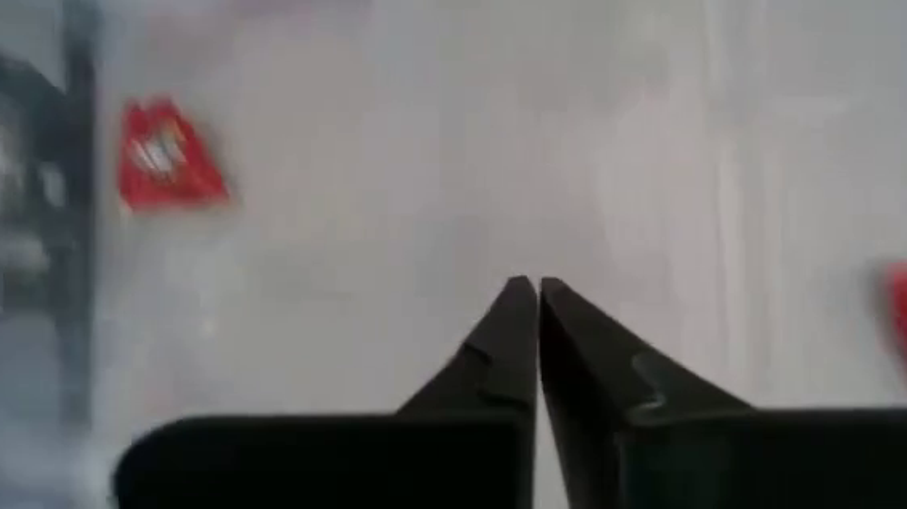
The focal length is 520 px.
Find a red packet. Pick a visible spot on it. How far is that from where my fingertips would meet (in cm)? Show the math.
Where the fingertips would meet: pixel (538, 309), depth: about 10.9 cm
Red packet: pixel (172, 180), depth: about 29.9 cm
Forward = object depth - fingertip depth = 29.9 - 10.9 = 19.0 cm
Right of the fingertips: about -19.3 cm
Down from the fingertips: about -4.2 cm
Straight-line distance = sqrt(forward^2 + right^2 + down^2) = sqrt(19.0^2 + (-19.3)^2 + (-4.2)^2) = 27.4 cm
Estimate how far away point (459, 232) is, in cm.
29.5
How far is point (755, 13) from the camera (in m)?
0.274
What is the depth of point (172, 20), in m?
0.332
